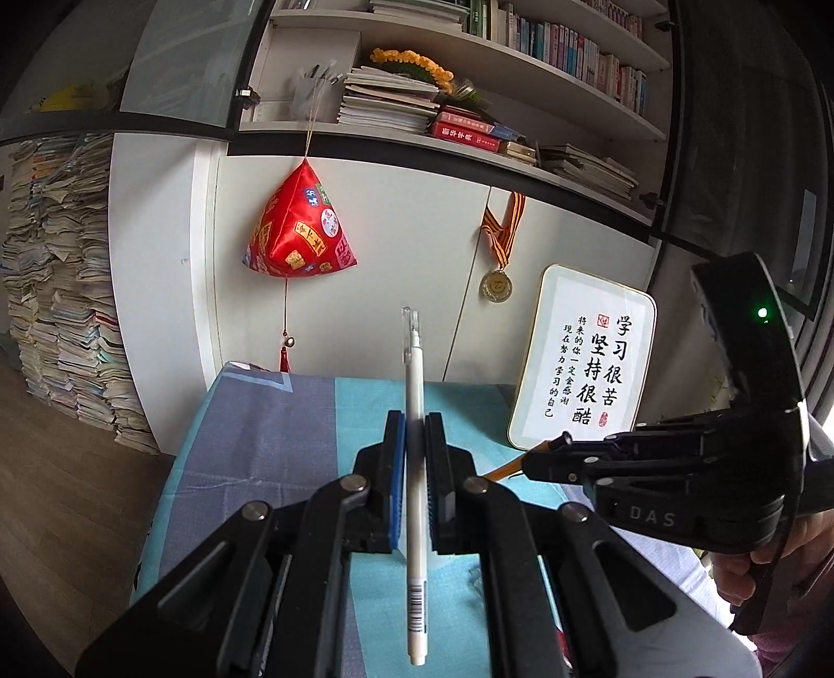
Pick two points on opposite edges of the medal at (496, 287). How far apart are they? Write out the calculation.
Physical size ≈ 7.0 cm
Endpoints: (486, 273), (506, 300)
Apparent size = √((506 - 486)² + (300 - 273)²) = 34 px
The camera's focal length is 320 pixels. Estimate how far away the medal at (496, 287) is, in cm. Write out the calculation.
Depth = focal length · physical size / apparent size = 320 · 7.0 / 34 = 65.9 cm
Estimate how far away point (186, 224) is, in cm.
42.7
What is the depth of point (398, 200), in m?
0.539
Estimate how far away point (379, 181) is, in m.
0.517
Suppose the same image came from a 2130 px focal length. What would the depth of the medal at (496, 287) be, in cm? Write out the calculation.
Depth = focal length · physical size / apparent size = 2130 · 7.0 / 34 = 438.5 cm
